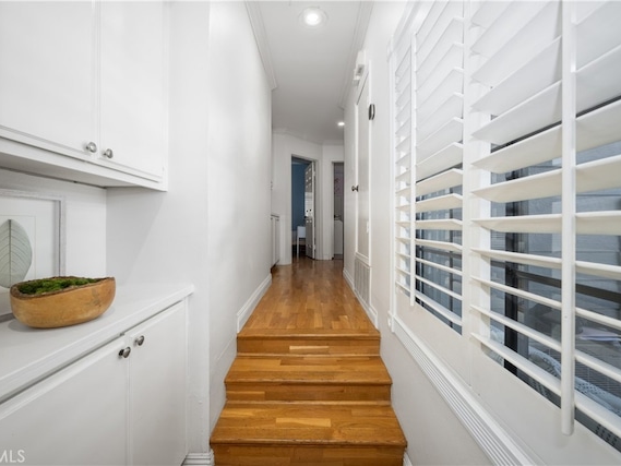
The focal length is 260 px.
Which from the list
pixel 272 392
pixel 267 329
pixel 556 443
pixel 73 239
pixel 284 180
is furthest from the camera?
pixel 284 180

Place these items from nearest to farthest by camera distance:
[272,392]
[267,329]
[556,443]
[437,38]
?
[556,443], [437,38], [272,392], [267,329]

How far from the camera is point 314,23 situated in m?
2.27

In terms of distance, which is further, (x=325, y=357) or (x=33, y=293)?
(x=325, y=357)

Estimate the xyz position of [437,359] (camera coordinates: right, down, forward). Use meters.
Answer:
(0.48, 0.48, 0.97)

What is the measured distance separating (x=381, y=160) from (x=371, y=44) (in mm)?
1107

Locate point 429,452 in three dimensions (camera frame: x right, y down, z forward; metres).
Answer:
(0.49, 0.91, 1.06)

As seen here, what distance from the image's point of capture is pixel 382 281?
1762 mm

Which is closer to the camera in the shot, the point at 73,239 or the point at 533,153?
the point at 533,153

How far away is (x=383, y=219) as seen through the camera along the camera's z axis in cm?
171

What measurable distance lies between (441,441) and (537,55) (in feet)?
3.97

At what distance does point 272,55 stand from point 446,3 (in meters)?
2.46

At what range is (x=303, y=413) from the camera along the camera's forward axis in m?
1.49

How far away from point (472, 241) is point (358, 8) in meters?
2.39

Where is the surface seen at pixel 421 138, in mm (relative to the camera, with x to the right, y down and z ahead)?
(475, -405, 1098)

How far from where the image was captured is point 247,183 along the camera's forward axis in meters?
2.11

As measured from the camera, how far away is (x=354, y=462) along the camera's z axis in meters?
1.32

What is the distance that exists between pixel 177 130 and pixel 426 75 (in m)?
1.16

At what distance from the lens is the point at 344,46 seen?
2.64 m

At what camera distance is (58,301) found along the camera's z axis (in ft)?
2.25

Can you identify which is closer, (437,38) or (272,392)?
(437,38)

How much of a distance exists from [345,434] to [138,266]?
1385 millimetres

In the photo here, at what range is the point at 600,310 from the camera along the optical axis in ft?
1.64
